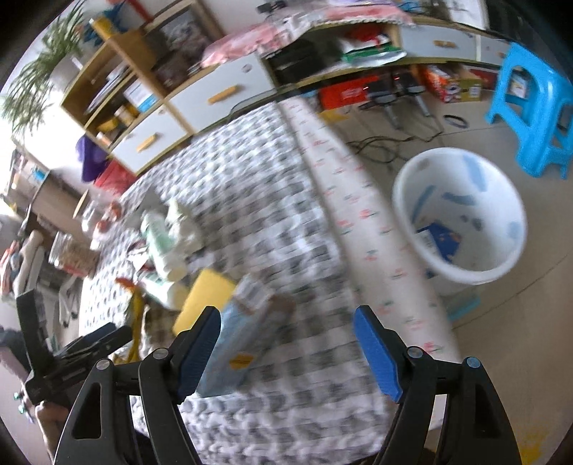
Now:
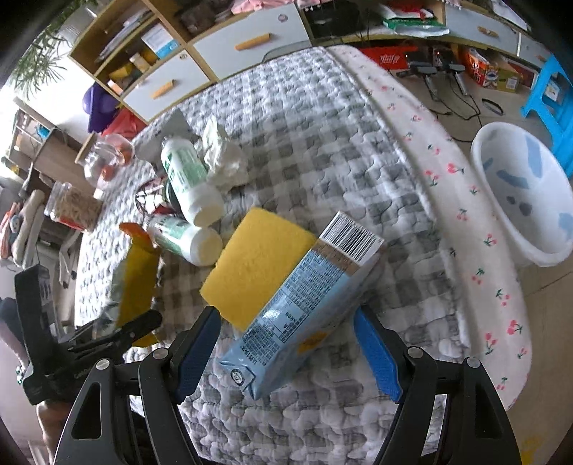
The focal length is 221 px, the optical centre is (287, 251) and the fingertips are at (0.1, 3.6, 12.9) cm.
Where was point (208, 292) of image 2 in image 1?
[177, 328]
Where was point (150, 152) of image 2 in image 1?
[134, 222]
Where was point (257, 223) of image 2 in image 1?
[205, 280]
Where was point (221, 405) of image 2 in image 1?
[194, 412]
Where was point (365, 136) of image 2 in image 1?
[291, 198]
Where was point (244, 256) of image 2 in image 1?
[197, 304]
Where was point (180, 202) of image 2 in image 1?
[157, 265]
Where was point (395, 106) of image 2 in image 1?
[324, 160]
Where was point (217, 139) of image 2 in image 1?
[177, 218]
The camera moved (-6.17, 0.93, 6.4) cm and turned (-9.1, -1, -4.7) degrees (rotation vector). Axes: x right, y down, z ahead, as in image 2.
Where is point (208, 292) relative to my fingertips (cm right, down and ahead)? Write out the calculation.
In image 1: (177, 328)
Lens distortion: too large to triangulate
Depth: about 16.3 cm
Right of the camera: about -6.2 cm
Down from the camera: about 3.1 cm
Offset = (right, down, depth) - fingertips = (-6.2, 3.1, 16.3) - (0.1, 3.6, 12.9) = (-6.3, -0.5, 3.4) cm
If I closed now, would that point be between the fingertips? no
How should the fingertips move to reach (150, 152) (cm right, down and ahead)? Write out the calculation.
In image 1: (134, 222)
Lens distortion: too large to triangulate
Depth: about 19.9 cm
Right of the camera: about -15.7 cm
Down from the camera: about -11.4 cm
Offset = (right, down, depth) - fingertips = (-15.7, -11.4, 19.9) - (0.1, 3.6, 12.9) = (-15.8, -15.0, 7.0) cm
If I closed now, would that point be between the fingertips? no
